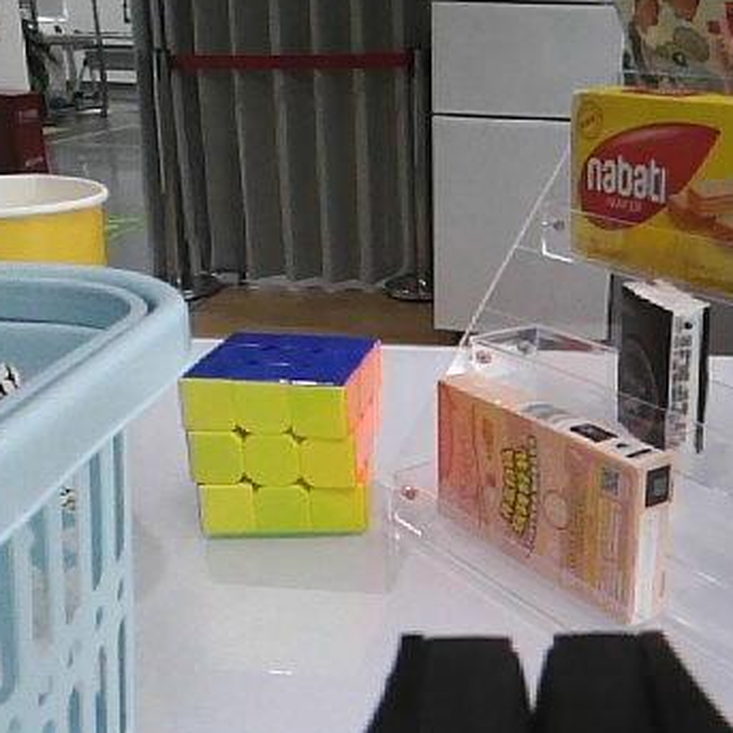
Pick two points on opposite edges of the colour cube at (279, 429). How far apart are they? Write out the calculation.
Physical size ≈ 11.7 cm
Edges: (279, 334), (279, 533)
Size in the image = 533 - 334 = 199 px
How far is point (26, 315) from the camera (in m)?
0.36
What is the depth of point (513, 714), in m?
0.10
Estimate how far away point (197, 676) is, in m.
0.46
